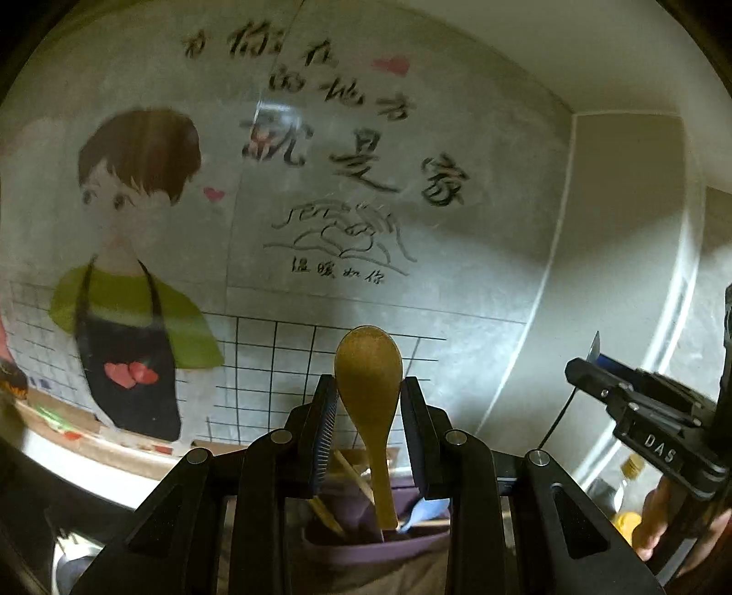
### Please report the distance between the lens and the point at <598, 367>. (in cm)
About 13.3 cm.

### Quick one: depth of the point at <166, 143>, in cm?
About 17.7 cm.

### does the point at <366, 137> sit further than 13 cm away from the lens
yes

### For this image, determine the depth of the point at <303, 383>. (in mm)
It's 310 mm away.

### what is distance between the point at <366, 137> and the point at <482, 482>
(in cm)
Approximately 26.8 cm.

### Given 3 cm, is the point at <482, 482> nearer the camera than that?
no

